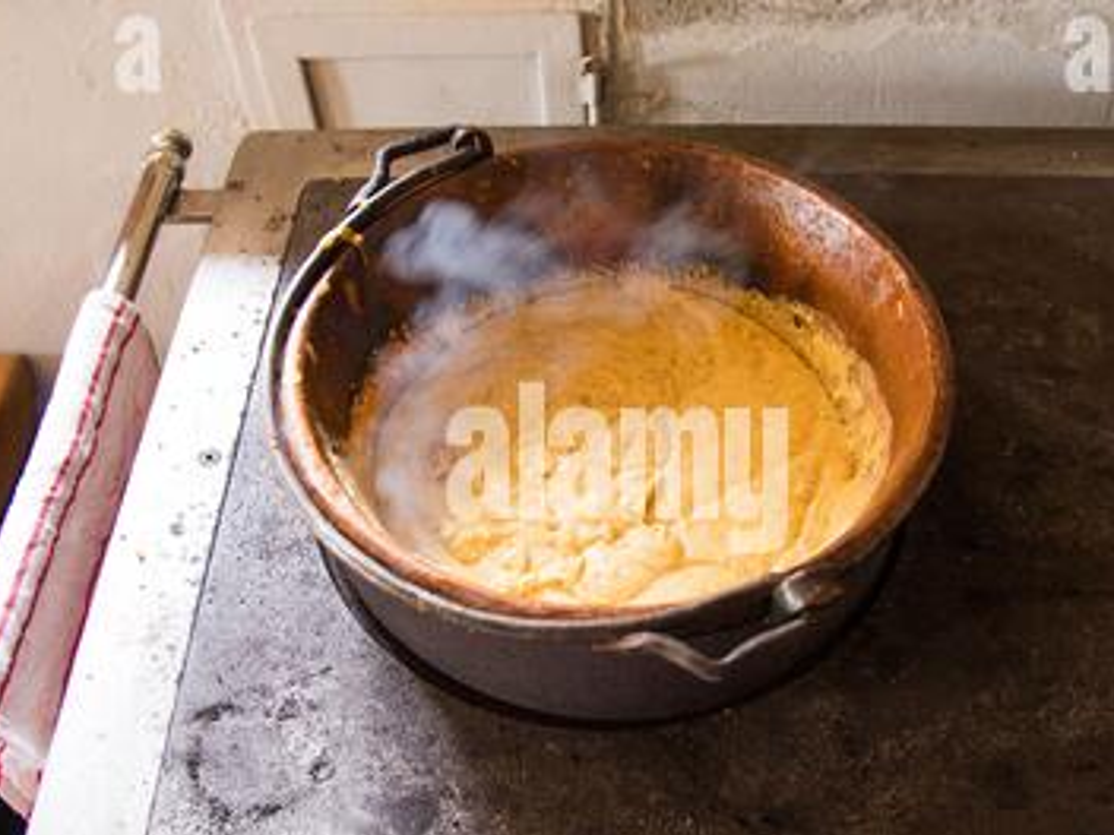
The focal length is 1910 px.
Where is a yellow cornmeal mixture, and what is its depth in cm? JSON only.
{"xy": [612, 377], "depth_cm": 102.5}
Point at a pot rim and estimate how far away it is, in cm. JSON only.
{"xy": [545, 615], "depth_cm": 82.2}
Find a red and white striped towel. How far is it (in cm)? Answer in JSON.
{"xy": [52, 551], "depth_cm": 99.3}
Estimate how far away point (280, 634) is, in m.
0.941
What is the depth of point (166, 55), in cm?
119.0
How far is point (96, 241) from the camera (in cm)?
131.9
